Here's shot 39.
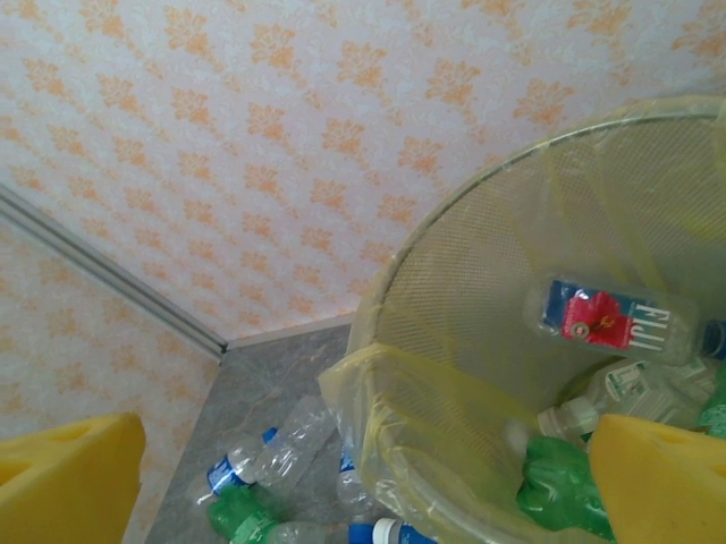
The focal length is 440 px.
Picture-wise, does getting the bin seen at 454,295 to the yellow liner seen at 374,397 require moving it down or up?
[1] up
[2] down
2
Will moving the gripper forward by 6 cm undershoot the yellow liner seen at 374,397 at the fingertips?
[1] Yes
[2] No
1
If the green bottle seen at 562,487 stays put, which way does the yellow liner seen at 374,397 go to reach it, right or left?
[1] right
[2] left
1
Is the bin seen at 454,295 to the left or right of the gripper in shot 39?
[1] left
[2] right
2
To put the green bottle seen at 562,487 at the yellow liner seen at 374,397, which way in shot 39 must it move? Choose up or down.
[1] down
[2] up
2
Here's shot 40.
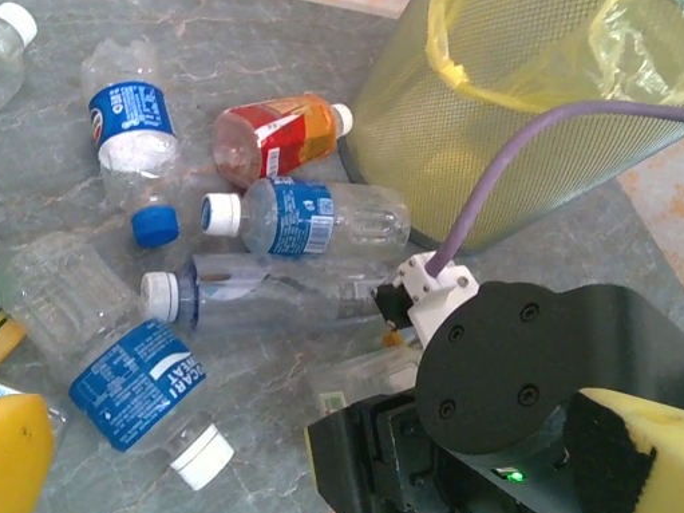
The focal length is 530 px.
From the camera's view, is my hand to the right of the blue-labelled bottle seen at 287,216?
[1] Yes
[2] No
1
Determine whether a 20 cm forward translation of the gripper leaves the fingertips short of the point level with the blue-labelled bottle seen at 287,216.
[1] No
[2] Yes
2
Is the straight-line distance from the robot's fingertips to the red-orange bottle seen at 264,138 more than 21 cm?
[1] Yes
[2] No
1
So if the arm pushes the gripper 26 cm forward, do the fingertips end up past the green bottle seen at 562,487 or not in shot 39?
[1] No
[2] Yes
2
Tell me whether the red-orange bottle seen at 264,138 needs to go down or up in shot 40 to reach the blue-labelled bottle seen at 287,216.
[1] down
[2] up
1
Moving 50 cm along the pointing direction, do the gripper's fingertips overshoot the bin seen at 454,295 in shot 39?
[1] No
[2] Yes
2
